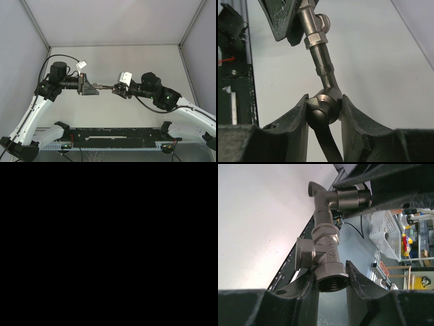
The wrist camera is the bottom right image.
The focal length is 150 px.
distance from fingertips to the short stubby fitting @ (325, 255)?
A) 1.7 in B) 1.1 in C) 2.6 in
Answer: A
